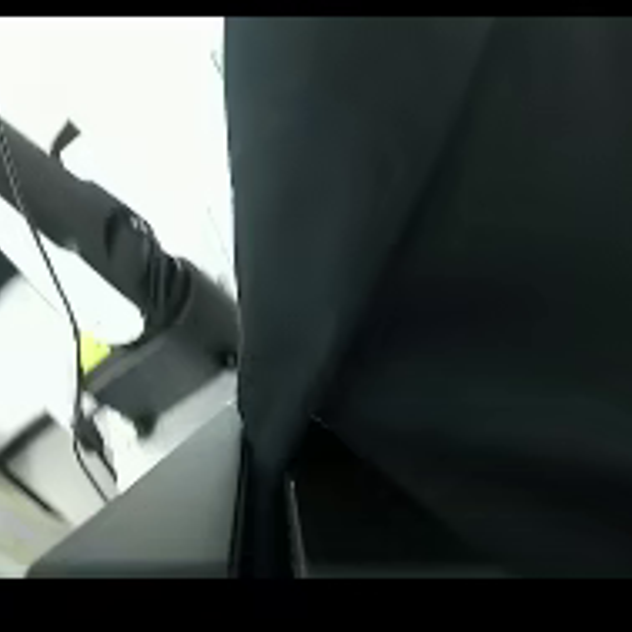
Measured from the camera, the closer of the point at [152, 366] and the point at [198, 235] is the point at [152, 366].
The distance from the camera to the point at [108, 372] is twenty-eight inches.
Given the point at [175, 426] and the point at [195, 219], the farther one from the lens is the point at [195, 219].
